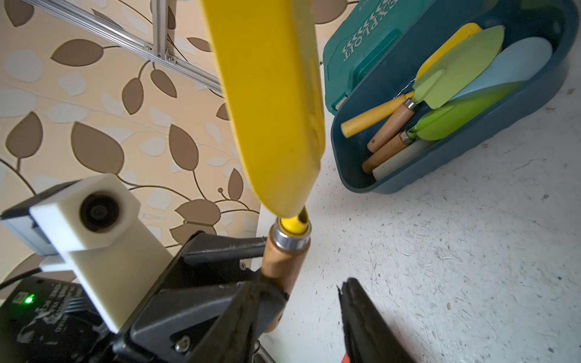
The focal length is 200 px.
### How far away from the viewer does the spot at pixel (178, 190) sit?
Looks like 65.5 cm.

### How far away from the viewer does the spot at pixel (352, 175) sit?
Looks like 31.1 cm.

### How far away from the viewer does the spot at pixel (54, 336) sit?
Looks like 14.2 cm.

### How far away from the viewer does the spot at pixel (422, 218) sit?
Looks like 25.5 cm.

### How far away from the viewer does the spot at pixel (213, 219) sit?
Looks like 69.4 cm.

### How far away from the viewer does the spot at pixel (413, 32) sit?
Looks like 25.8 cm.

